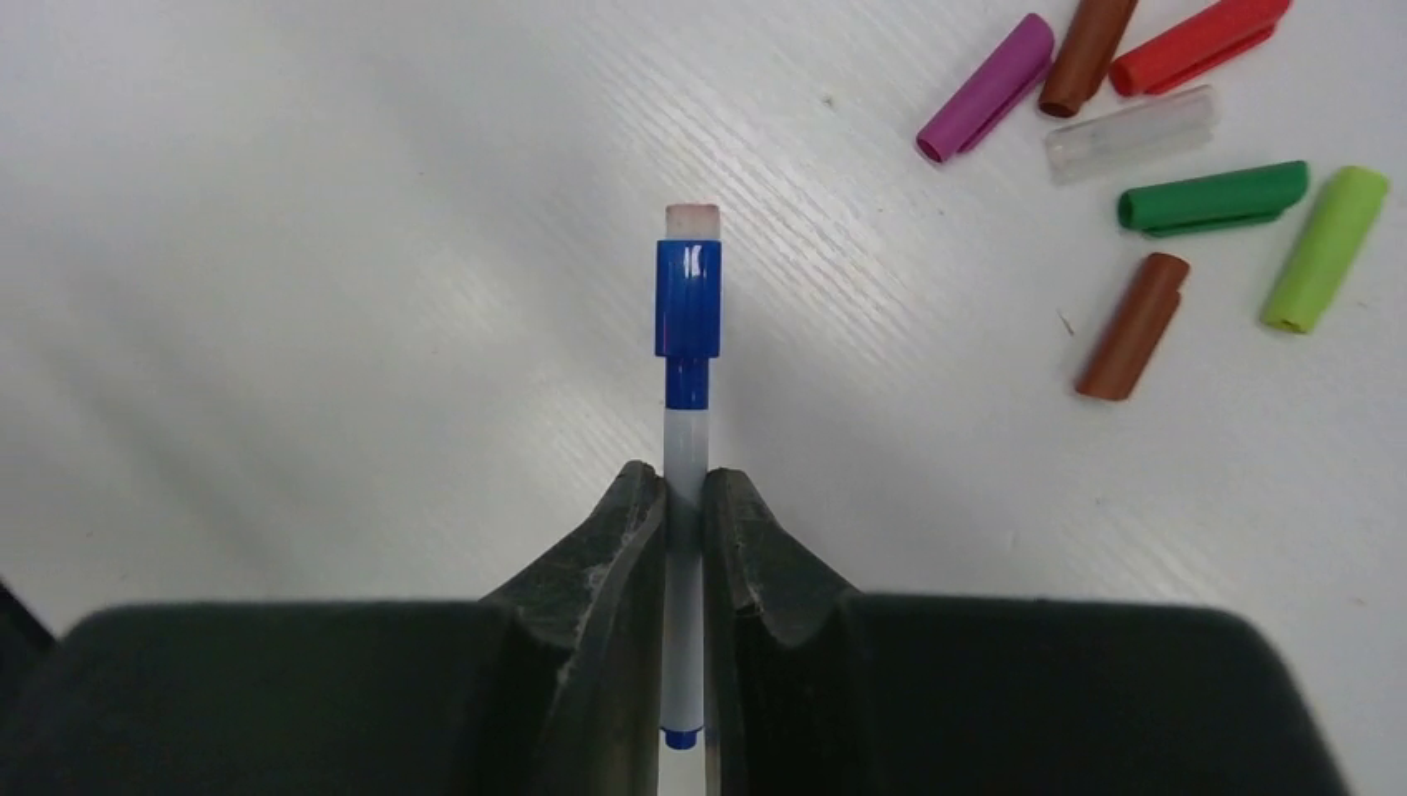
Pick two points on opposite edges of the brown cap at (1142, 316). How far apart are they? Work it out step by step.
Actual span ≈ 4.0 cm
Opposite edges: (1100, 396), (1174, 257)
Span in pixels = √((1174 − 1100)² + (396 − 257)²) = 157 px
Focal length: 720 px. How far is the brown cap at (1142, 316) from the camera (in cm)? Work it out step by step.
Depth = focal length × actual span ÷ span in pixels = 720 × 4.0 ÷ 157 = 18.3 cm
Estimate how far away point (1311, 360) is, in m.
0.189
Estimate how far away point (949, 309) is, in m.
0.199
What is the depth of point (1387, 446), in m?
0.189
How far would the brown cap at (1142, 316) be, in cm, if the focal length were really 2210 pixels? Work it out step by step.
Depth = focal length × actual span ÷ span in pixels = 2210 × 4.0 ÷ 157 = 56.3 cm
